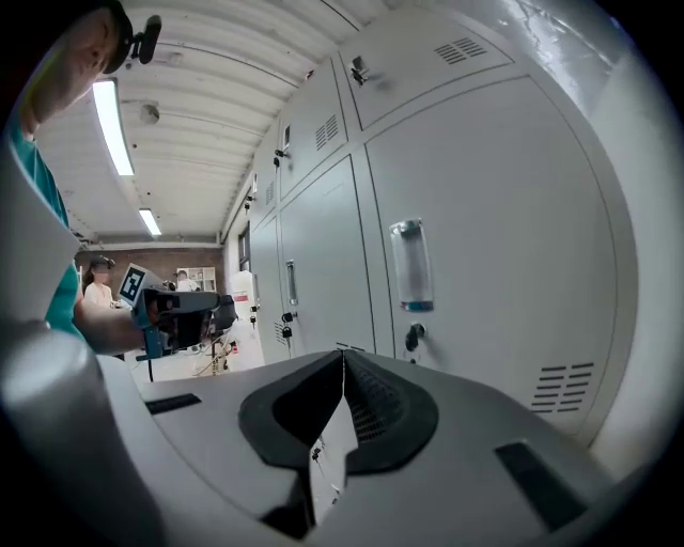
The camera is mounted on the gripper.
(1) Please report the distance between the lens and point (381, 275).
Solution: 215 mm
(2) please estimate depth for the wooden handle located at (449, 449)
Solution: Not visible
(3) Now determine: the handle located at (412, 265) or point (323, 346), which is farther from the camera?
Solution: Point (323, 346)
